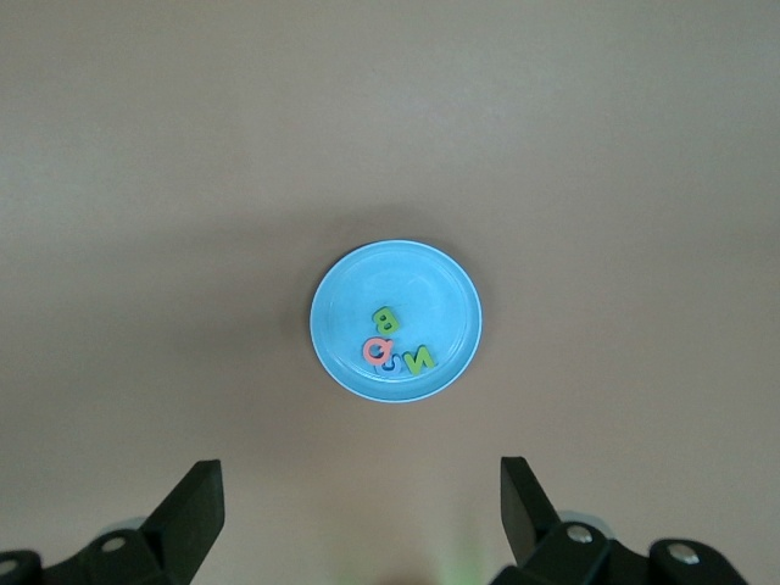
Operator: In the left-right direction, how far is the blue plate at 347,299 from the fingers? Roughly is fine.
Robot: My estimate is 4 centimetres to the left.
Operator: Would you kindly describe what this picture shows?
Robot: A round blue plate holding a few small colourful letters sits on a plain greyish-beige surface, with two black gripper fingers at the bottom of the view.
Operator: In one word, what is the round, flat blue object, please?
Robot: Plate
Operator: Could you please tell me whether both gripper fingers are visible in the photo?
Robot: Yes, both gripper fingers can be seen.
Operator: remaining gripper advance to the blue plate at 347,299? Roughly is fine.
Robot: The blue plate at 347,299 is 39 centimetres ahead.
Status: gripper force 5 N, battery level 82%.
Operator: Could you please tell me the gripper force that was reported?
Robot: The reported gripper force is 5 N.
